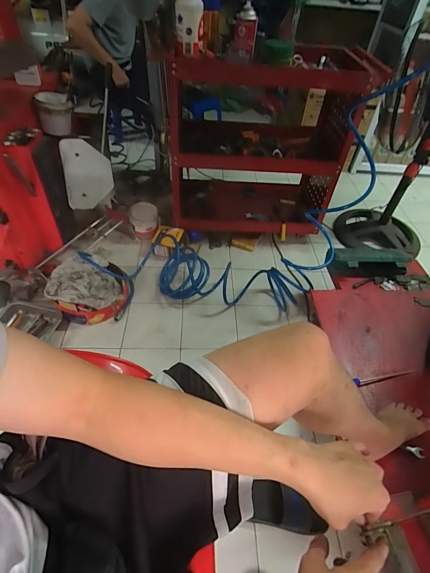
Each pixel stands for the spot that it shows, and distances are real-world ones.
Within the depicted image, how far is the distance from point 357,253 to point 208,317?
55.9 centimetres

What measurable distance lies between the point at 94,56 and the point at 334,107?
1088 millimetres

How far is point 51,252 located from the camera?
4.044 ft

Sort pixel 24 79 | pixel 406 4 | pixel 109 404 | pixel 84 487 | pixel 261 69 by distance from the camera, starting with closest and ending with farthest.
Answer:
pixel 109 404 < pixel 84 487 < pixel 261 69 < pixel 24 79 < pixel 406 4

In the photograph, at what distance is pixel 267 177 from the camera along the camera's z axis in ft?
5.33

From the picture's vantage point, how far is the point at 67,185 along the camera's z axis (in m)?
1.13

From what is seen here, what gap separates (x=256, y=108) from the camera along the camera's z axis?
2214mm

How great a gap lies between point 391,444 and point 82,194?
1170mm

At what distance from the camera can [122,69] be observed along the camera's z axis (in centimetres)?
166.4

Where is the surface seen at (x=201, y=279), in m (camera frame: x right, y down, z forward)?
(-0.050, -0.028, 1.216)

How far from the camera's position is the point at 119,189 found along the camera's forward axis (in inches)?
66.37

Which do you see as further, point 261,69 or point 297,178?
point 297,178

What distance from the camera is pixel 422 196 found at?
1.64 m

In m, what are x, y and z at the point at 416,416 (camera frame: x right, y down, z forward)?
(0.475, 0.306, 0.750)

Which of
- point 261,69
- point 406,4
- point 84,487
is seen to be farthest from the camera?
point 406,4

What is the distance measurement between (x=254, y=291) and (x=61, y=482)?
38.68 inches

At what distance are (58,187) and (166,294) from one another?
0.55 metres

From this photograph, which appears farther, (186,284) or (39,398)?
(186,284)

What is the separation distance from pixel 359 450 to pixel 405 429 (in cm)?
37.4

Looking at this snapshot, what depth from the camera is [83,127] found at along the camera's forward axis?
138.4 centimetres

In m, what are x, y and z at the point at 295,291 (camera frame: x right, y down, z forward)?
(0.309, 0.020, 1.231)

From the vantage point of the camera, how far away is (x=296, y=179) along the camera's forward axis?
5.434 feet

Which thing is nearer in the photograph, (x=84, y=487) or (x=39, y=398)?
(x=39, y=398)
